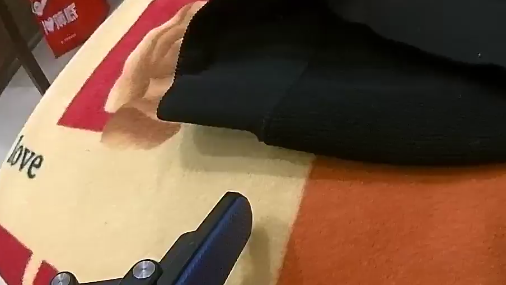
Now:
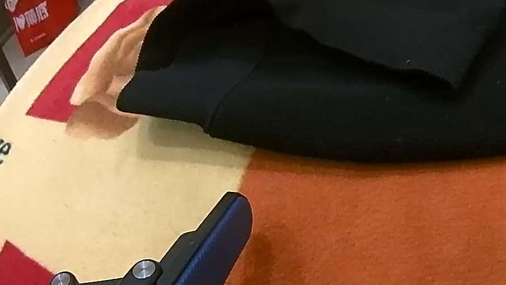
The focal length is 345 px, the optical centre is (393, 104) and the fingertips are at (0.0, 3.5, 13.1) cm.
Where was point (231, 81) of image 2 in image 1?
[284, 83]
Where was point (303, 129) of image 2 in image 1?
[370, 133]
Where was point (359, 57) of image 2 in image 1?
[424, 51]
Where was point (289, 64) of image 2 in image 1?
[346, 61]
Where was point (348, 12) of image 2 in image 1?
[407, 0]
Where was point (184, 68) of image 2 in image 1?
[229, 68]
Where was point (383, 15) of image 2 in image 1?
[444, 3]
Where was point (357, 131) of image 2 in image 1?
[429, 133]
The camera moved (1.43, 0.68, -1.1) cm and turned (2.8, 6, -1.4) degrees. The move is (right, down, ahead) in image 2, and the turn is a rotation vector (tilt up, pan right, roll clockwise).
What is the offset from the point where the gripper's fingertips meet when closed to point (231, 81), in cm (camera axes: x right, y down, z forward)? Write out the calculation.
Same point in image 1: (284, 83)
Lens distortion: noticeable, but triangulation still works here
With the camera's turn undone = (284, 83) rotated by (-2.8, -6, 1.4) degrees = (243, 96)
Disparity in y = 96 - 81 = 15 px
Pixels from centre = 96 - 104 = -8 px
Depth = (focal length × move down - pixels from centre × move ahead) / disparity = (345 × 0.68 - (-8) × (-1.1)) / 15 = (234.6 - 8.8) / 15 = 225.8 / 15 = 15.1 cm
Right of the camera ≈ -7.7 cm
Down from the camera ≈ -1.1 cm
From the fingertips = (right, down, depth) - fingertips = (-7.7, -1.1, 15.1) - (0.0, 3.5, 13.1) = (-7.7, -4.6, 2.0) cm
Between the fingers? no
